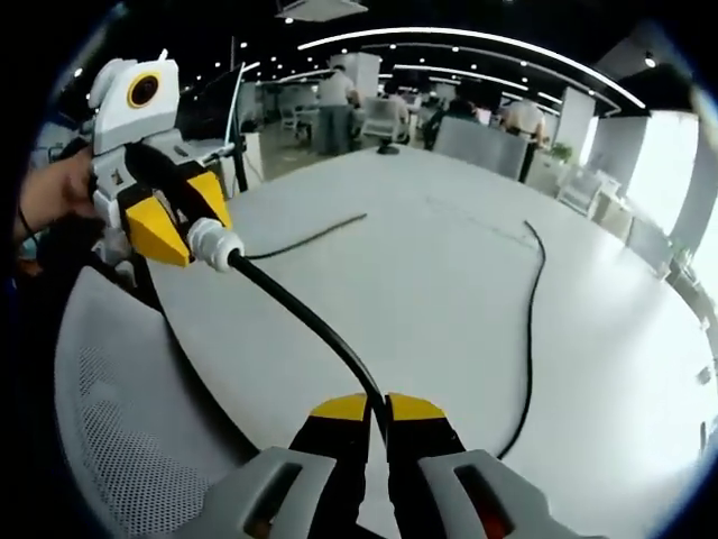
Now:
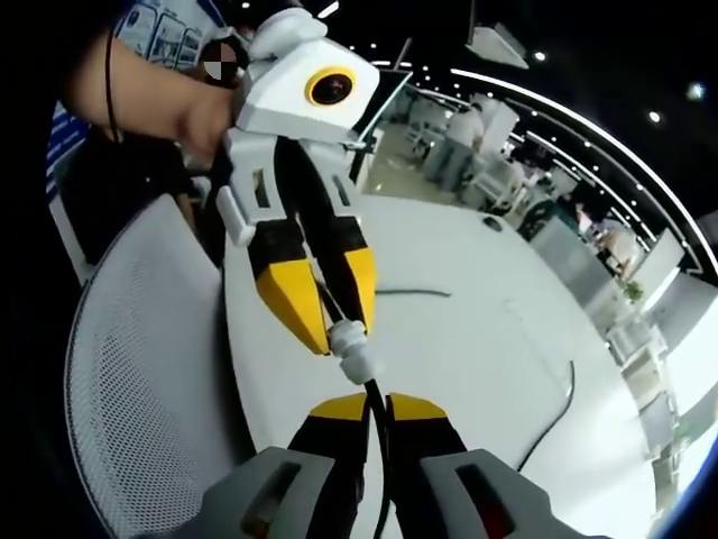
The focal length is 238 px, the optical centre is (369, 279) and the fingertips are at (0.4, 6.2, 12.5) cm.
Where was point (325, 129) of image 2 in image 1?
[155, 121]
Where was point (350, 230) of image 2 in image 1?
[190, 168]
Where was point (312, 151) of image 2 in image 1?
[152, 141]
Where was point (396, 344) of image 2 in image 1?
[330, 278]
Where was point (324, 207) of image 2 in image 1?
[168, 166]
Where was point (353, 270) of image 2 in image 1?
[196, 187]
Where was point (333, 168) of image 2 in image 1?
[172, 143]
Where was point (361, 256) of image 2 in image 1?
[203, 178]
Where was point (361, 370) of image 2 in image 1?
[215, 249]
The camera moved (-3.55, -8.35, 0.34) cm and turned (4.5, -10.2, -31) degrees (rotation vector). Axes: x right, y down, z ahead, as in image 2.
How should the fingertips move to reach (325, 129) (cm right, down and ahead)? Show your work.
Same point in image 1: (155, 121)
Lens distortion: too large to triangulate
Estimated depth ≈ 13.1 cm
Right of the camera ≈ -2.9 cm
Down from the camera ≈ -9.8 cm
Offset = (right, down, depth) − fingertips = (-2.9, -9.8, 13.1) − (0.4, 6.2, 12.5) = (-3.3, -16.0, 0.6) cm
Between the fingers? no
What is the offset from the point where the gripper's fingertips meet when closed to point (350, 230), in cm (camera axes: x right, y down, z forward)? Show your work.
Same point in image 1: (190, 168)
Lens distortion: too large to triangulate
Estimated depth ≈ 13.9 cm
Right of the camera = (x − centre x) × depth / focal length = (350 − 369) × 13.9 / 238 = -1.1 cm
Down from the camera = (y − centre y) × depth / focal length = (230 − 279) × 13.9 / 238 = -2.9 cm
Offset = (right, down, depth) − fingertips = (-1.1, -2.9, 13.9) − (0.4, 6.2, 12.5) = (-1.5, -9.1, 1.4) cm
Between the fingers? no
